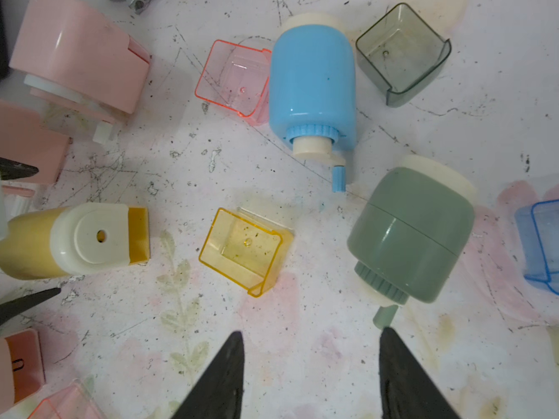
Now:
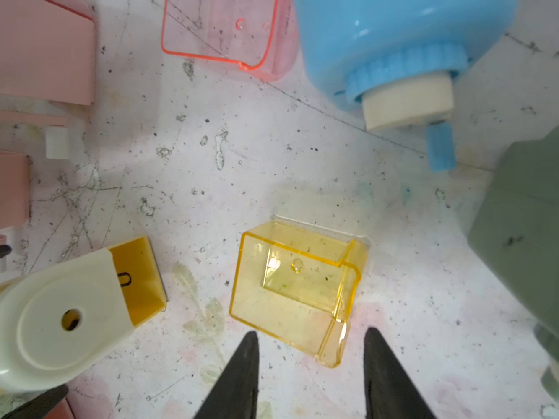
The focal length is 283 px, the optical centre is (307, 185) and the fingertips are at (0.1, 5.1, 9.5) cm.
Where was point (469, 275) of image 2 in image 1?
[350, 261]
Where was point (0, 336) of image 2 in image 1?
[67, 230]
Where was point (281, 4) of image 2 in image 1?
[267, 85]
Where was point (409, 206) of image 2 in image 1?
[322, 214]
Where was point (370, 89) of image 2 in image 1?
[295, 137]
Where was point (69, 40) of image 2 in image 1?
[133, 73]
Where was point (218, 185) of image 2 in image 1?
[207, 182]
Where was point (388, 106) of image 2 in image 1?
[301, 147]
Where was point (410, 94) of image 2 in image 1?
[311, 143]
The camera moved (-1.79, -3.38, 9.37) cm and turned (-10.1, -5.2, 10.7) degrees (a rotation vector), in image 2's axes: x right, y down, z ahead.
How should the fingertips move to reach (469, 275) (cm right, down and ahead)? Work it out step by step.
In image 1: (350, 261)
Lens distortion: small
Corrected for the turn = (350, 261) rotated by (10.1, 5.2, -10.7) degrees = (384, 199)
Parallax in x = 384 - 469 = -85 px
Pixels from centre = 384 - 307 = 77 px
Depth = (focal length * move right - pixels from centre * move ahead) / parallax = (283 * (-1.79) - 77 * 9.37) / (-85) = (-506.57 - 721.49) / (-85) = -1228.06 / (-85) = 14.4 cm
Right of the camera ~ 8.2 cm
Down from the camera ~ 4.3 cm
Offset = (right, down, depth) - fingertips = (8.2, 4.3, 14.4) - (0.1, 5.1, 9.5) = (8.1, -0.8, 4.9) cm
Would closing now pinch that exact spot? no
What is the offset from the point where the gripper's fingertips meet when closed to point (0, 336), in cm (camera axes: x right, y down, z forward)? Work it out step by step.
In image 1: (67, 230)
Lens distortion: small
Corrected for the turn = (67, 230) rotated by (10.1, 5.2, -10.7) degrees = (120, 216)
Parallax in x = 120 - 0 = 120 px
Pixels from centre = 120 - 307 = -187 px
Depth = (focal length * move right - pixels from centre * move ahead) / parallax = (283 * (-1.79) - (-187) * 9.37) / 120 = (-506.57 - (-1752.19)) / 120 = 1245.62 / 120 = 10.4 cm
Right of the camera ~ -11.4 cm
Down from the camera ~ 5.3 cm
Offset = (right, down, depth) - fingertips = (-11.4, 5.3, 10.4) - (0.1, 5.1, 9.5) = (-11.5, 0.2, 0.9) cm
Would closing now pinch that exact spot? no
